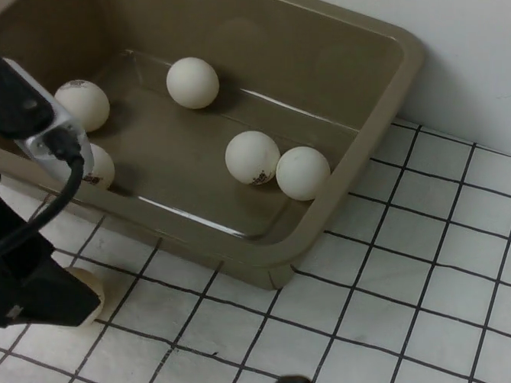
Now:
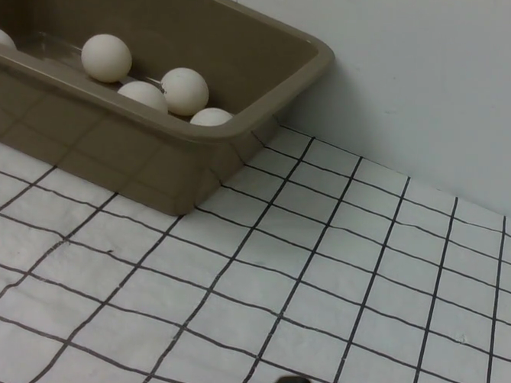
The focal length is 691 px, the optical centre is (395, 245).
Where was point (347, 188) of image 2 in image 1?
[457, 199]
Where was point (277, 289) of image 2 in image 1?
[379, 372]
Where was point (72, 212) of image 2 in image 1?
[177, 306]
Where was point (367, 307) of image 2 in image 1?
[475, 379]
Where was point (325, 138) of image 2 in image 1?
[431, 126]
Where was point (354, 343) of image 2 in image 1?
out of view
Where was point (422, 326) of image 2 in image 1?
out of view
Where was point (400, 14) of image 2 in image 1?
out of view
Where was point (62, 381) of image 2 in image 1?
out of view
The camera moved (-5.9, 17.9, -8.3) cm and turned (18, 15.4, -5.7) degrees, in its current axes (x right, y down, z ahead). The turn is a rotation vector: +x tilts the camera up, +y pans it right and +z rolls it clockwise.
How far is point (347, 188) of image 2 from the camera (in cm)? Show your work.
Same point in image 1: (457, 199)
Lens distortion: small
Without the rotation = (457, 199) rotated by (-18, -15.4, 5.7) degrees = (261, 419)
Shift in y = 419 - 188 = 231 px
Pixels from centre = 419 - 245 = 174 px
Depth = (focal length * move down - pixels from centre * move ahead) / shift = (691 * 17.9 - 174 * (-8.3)) / 231 = (12368.9 - (-1444.2)) / 231 = 13813.1 / 231 = 59.8 cm
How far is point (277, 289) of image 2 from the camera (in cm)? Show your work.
Same point in image 1: (379, 372)
Lens distortion: small
Without the rotation = (379, 372) rotated by (-18, -15.4, 5.7) degrees = (145, 620)
Shift in y = 620 - 289 = 331 px
Pixels from centre = 620 - 245 = 375 px
Depth = (focal length * move down - pixels from centre * move ahead) / shift = (691 * 17.9 - 375 * (-8.3)) / 331 = (12368.9 - (-3112.5)) / 331 = 15481.4 / 331 = 46.8 cm
